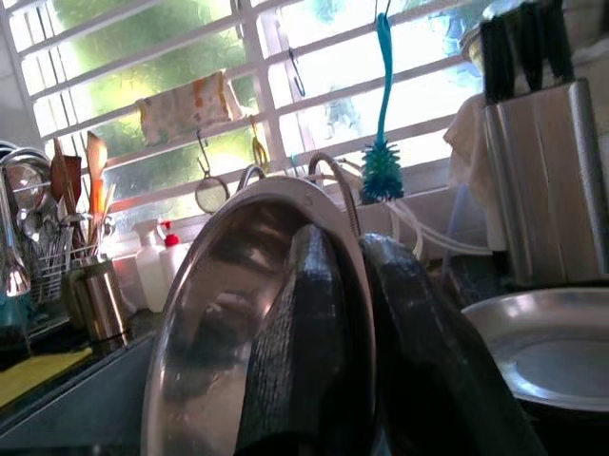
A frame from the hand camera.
Where along the depth axis is point 266,254, counting from the camera in cm?
16.4cm.

camera to point 295,113 distance pls
(Unit: cm)
76.3cm.

Where along the depth axis is point 211,408, counting from the camera in cm?
16.6cm.

Point 390,296 — depth in cm?
6.7cm.

